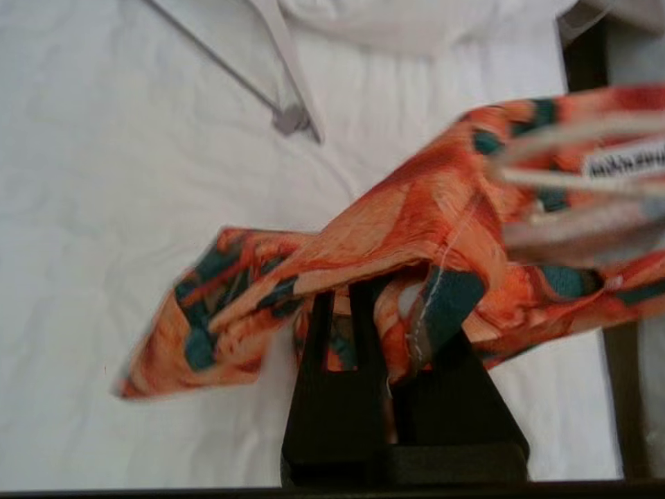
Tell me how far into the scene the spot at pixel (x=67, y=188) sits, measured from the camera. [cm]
54.2 centimeters

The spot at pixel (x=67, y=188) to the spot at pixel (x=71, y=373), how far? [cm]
22.2 centimeters

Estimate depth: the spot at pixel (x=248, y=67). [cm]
69.3 centimeters

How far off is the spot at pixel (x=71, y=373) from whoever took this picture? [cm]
47.3 centimeters

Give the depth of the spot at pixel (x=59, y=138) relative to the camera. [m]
0.559 meters

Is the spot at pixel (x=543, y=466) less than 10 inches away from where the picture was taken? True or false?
False

